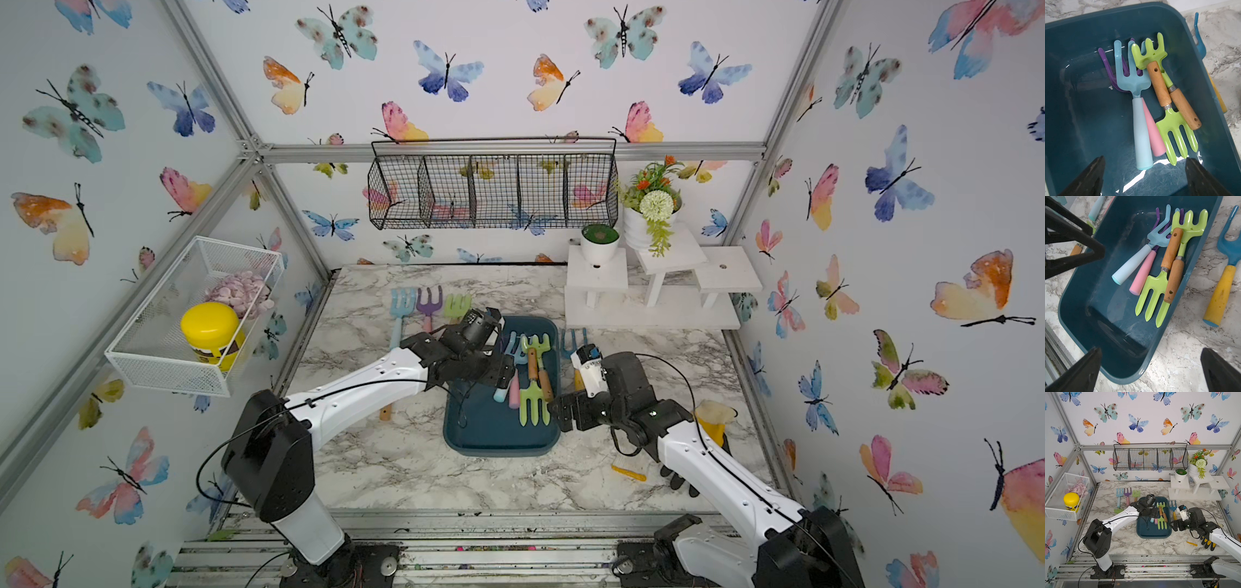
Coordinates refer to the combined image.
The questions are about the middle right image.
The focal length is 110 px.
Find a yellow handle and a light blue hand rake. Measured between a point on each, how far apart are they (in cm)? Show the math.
Yellow handle: pixel (1227, 272), depth: about 18.6 cm
Light blue hand rake: pixel (1136, 262), depth: about 22.3 cm
Gap across the image: about 16.1 cm
Depth gap = 22.3 - 18.6 = 3.7 cm
Straight-line distance = sqrt(gap across the image^2 + depth gap^2) = sqrt(16.1^2 + 3.7^2) = 16.5 cm
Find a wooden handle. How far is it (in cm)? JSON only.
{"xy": [1176, 238], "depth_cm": 21.3}
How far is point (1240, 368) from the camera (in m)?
0.163
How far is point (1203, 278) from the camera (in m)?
0.216
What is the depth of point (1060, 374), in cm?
29.4
